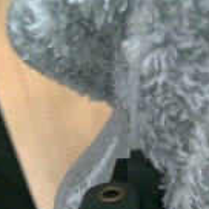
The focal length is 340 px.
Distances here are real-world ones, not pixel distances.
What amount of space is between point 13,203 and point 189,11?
25.2 cm

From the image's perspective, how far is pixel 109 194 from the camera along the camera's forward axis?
0.075 metres

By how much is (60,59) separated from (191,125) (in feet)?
0.121

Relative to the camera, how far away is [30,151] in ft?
0.634

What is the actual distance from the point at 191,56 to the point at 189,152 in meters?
0.021

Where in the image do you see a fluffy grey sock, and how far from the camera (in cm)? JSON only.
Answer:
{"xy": [206, 75], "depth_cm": 6.7}

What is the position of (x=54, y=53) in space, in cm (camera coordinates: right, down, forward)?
(-1.2, -1.2, 8.6)

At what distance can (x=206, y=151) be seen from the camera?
70 millimetres

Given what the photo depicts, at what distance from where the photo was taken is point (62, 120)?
198 millimetres

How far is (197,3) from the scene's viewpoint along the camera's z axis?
0.216 feet

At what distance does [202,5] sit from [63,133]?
0.140 m

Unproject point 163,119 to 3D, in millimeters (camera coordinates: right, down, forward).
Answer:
(13, 3, 73)

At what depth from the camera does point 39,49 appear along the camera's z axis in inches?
3.42

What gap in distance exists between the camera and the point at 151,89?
0.073 metres

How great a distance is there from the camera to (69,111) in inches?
7.85
